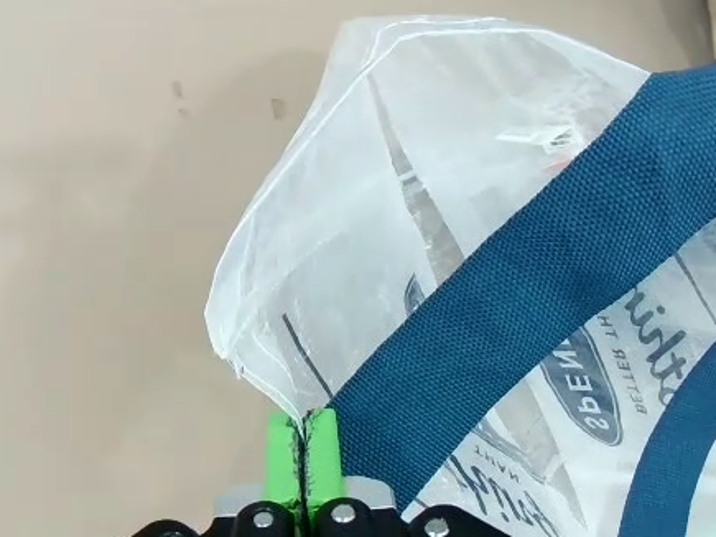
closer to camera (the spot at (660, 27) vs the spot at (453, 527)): spot at (453, 527)
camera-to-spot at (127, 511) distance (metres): 0.34
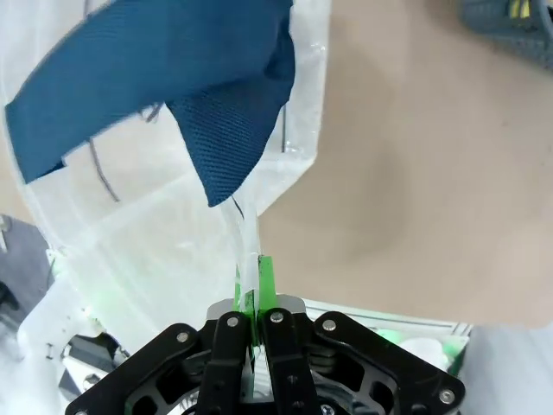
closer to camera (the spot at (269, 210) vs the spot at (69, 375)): spot at (269, 210)
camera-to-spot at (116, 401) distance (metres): 0.07
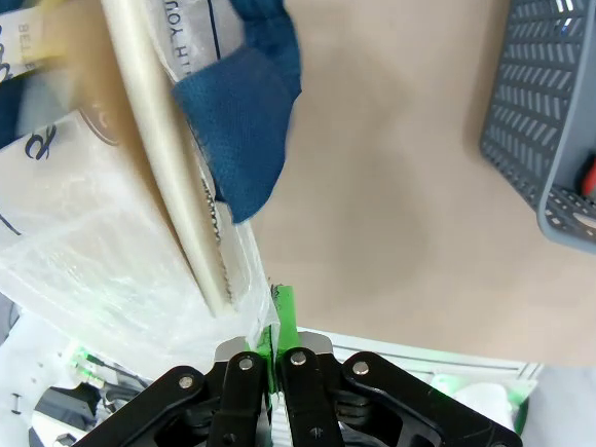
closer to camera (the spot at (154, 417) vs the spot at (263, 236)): spot at (154, 417)
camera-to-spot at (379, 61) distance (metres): 0.29
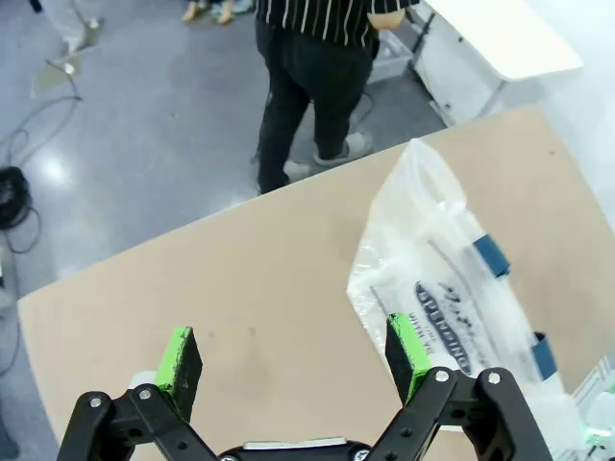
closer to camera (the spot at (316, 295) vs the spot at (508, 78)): spot at (316, 295)
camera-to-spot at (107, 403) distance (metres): 0.08
